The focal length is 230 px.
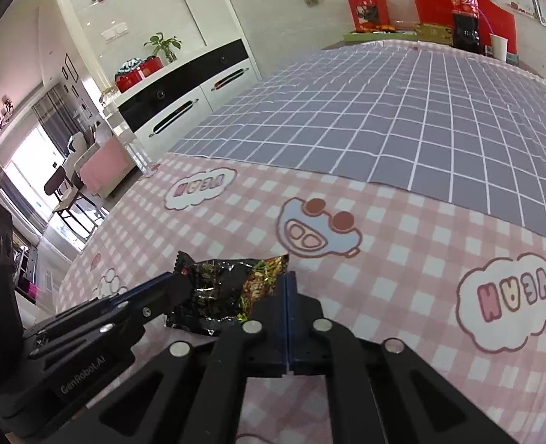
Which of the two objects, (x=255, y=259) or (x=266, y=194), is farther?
(x=266, y=194)

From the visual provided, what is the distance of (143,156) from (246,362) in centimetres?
117.9

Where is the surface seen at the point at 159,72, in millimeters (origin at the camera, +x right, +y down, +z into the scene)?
(-543, -699, 823)

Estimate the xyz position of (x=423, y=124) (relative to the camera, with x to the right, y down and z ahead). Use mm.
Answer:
(160, -105, 193)

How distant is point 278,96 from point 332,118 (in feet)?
0.508

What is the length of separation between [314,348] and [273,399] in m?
0.056

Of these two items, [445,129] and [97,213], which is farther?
[97,213]

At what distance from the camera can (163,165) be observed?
32.3 centimetres

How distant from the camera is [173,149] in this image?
0.352 m

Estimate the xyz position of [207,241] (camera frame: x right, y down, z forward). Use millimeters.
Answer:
(-53, 16, 183)

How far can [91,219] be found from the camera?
2216 mm

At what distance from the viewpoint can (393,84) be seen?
27.6 centimetres

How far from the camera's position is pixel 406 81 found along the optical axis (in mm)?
276

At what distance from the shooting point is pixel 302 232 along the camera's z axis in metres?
0.159

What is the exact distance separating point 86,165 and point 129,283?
2.606 metres

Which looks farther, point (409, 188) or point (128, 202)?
point (128, 202)

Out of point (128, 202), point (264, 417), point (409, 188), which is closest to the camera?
point (264, 417)

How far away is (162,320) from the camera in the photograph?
148mm

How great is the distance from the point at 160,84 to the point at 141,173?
6.041ft

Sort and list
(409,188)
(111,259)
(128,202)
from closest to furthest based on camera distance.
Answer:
1. (409,188)
2. (111,259)
3. (128,202)

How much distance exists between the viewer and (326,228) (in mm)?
154

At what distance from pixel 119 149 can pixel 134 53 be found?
1578 millimetres

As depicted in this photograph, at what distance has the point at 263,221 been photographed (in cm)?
17.7
